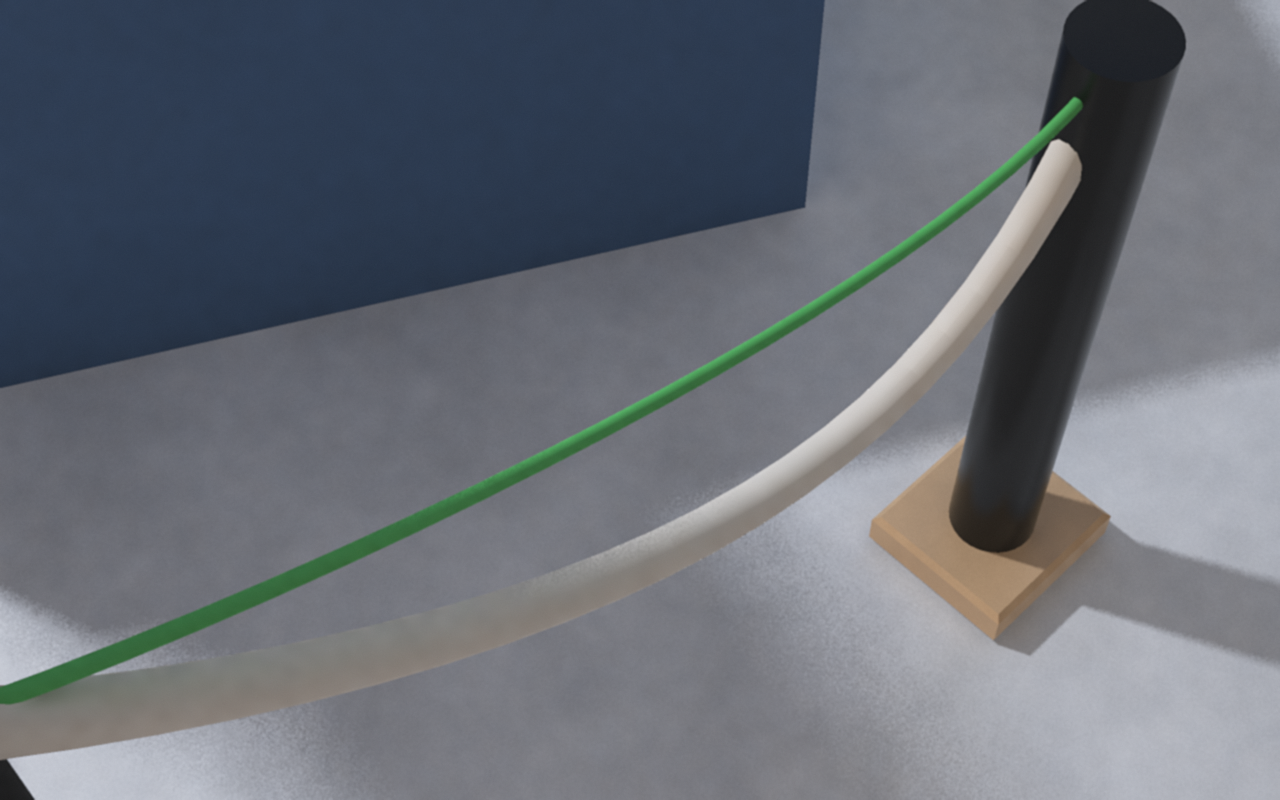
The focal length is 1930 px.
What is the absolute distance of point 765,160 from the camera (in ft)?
2.327

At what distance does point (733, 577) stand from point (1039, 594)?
10.2 centimetres

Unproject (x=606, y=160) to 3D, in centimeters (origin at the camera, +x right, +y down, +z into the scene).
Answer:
(-1.2, -8.5, 68.5)

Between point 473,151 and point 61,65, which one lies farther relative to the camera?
point 473,151

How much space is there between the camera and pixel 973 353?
2.296ft

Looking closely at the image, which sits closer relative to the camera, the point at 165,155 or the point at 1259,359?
the point at 165,155

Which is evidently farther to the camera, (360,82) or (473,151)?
(473,151)

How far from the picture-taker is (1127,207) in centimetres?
49.4

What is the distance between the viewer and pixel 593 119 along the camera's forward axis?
26.20 inches

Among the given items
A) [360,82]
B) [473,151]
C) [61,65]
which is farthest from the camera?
[473,151]

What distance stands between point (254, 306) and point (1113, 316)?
1.028ft

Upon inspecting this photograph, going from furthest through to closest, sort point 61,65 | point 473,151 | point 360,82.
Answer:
point 473,151 > point 360,82 > point 61,65

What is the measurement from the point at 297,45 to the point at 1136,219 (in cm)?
32.7

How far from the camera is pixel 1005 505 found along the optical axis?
2.006 ft

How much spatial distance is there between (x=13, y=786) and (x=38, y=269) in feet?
1.257

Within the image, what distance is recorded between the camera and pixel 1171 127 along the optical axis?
0.760m

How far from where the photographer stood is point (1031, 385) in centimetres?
55.6

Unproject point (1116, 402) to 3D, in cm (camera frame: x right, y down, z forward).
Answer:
(17.0, 0.1, 68.7)

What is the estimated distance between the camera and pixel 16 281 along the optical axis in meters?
0.653

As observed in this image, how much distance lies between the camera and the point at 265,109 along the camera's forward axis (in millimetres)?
619

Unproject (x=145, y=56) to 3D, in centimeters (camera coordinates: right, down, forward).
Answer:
(-15.0, -10.5, 58.7)

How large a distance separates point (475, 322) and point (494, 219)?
4.0cm

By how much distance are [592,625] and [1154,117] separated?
26.5 cm
